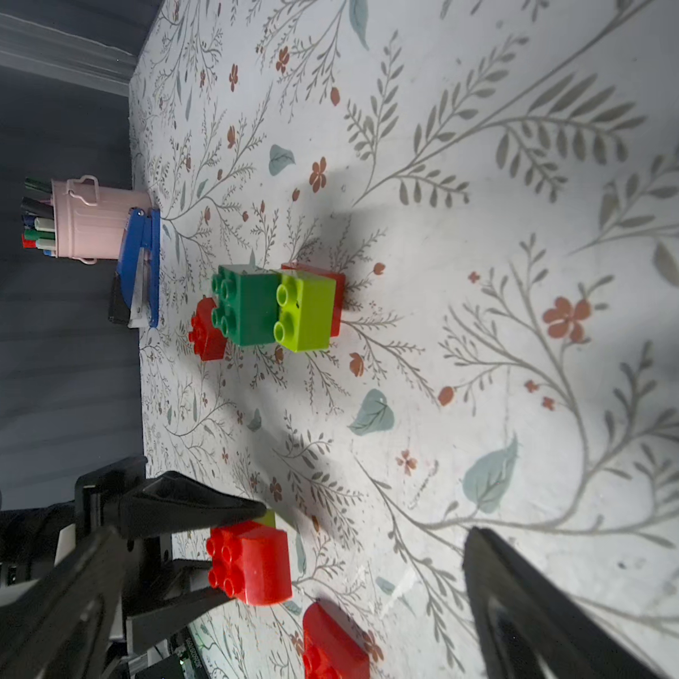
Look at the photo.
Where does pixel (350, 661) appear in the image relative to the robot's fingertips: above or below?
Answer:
below
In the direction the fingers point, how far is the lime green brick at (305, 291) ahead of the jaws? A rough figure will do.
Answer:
approx. 0.09 meters
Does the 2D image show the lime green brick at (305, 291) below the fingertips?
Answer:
no
